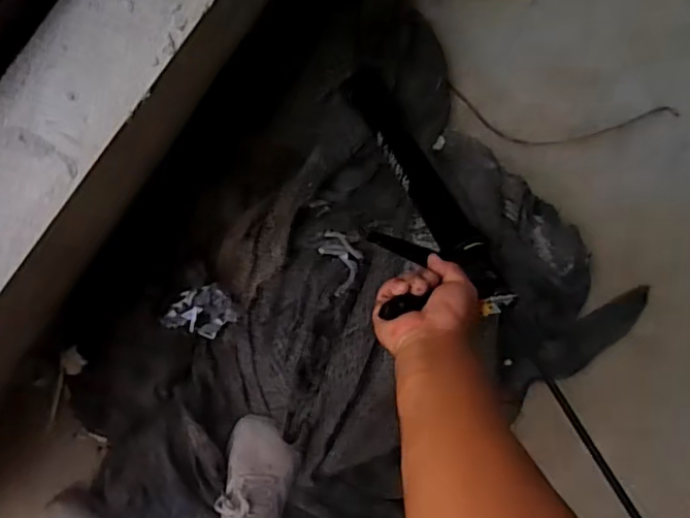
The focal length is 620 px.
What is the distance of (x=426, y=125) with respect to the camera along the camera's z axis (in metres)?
1.030

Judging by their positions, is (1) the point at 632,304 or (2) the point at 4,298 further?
(1) the point at 632,304

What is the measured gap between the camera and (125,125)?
60.7 centimetres

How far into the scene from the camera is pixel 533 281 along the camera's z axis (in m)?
1.116

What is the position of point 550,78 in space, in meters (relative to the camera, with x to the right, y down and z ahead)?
(0.359, -0.315, 1.081)

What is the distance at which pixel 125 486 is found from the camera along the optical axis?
1005 millimetres

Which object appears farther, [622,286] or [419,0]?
[622,286]

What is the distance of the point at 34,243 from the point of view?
23.68 inches

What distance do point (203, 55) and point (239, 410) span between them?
55.3 cm

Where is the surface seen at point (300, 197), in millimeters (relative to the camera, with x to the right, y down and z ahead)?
(-68, -94, 949)

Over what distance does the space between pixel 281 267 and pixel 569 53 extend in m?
0.655

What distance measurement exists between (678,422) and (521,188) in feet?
1.960

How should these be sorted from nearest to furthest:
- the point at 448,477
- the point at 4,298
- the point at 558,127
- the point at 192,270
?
the point at 448,477 < the point at 4,298 < the point at 192,270 < the point at 558,127

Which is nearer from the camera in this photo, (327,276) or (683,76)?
(327,276)

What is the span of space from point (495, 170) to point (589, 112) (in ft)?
0.659

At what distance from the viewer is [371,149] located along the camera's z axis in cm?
96.4

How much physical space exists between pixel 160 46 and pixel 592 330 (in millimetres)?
923

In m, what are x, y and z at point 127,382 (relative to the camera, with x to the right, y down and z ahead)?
(-0.344, 0.195, 0.975)

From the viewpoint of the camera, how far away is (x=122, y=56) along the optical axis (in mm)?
598

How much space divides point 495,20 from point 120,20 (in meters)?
0.685

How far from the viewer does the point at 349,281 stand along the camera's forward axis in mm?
973

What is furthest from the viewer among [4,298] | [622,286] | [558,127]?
[622,286]

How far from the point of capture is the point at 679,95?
1.097 m
